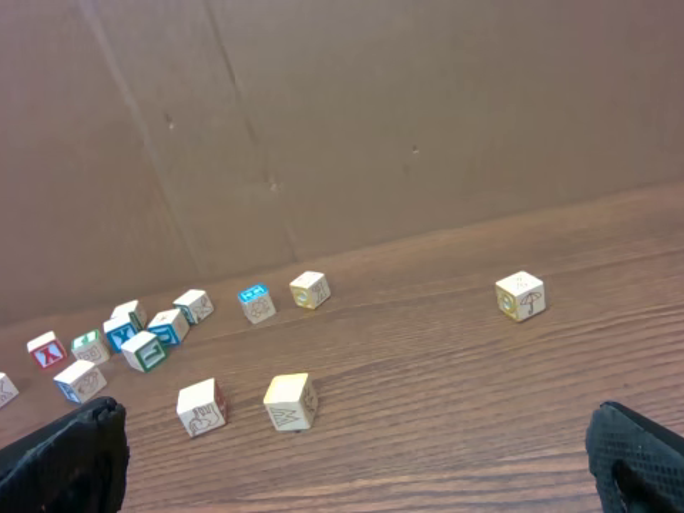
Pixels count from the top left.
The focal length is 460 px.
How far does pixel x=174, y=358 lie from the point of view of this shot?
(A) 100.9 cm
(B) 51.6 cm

B

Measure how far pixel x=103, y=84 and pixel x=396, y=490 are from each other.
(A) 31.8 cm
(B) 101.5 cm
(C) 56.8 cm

C

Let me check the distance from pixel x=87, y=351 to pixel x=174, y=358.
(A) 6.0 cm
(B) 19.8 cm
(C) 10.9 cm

C

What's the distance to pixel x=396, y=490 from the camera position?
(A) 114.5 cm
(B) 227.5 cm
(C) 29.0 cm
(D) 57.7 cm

C

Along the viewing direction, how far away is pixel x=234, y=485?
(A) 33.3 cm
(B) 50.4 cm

A

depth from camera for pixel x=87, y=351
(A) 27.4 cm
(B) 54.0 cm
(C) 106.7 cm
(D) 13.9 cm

B

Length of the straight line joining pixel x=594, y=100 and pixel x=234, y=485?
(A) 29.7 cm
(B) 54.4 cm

B

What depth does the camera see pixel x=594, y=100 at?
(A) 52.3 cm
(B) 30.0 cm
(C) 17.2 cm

A

